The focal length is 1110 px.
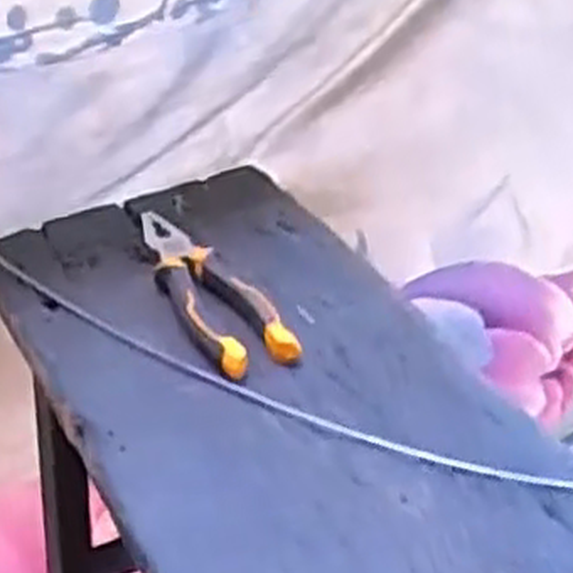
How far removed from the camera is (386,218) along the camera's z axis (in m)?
1.007

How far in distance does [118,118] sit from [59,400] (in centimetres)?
21.4

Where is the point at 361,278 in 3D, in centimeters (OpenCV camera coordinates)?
(5.4, -0.5, 81.0)

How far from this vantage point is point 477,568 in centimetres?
58.8

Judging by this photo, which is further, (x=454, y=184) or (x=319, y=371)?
(x=454, y=184)

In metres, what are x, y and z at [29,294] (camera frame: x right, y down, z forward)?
(-0.186, 0.006, 0.795)

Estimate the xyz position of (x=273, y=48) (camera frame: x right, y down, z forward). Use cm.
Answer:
(-1.0, -17.9, 83.9)

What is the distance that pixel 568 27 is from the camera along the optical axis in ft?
3.097

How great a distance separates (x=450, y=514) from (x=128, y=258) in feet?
1.126

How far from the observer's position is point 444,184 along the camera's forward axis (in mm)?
993

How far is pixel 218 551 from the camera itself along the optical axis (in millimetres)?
612

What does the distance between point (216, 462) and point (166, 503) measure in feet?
0.129

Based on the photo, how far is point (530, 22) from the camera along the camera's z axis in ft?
3.076

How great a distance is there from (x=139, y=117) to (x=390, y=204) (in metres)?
0.282

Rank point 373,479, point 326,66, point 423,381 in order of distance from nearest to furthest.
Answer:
1. point 373,479
2. point 423,381
3. point 326,66

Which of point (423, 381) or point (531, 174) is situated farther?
point (531, 174)

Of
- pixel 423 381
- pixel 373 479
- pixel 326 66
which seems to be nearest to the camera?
pixel 373 479

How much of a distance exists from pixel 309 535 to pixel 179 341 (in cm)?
19.3

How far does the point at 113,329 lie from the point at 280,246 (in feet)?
0.486

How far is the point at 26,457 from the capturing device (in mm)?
897

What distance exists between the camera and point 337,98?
3.125 feet

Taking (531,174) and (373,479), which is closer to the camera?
(373,479)

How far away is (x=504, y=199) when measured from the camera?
38.85 inches
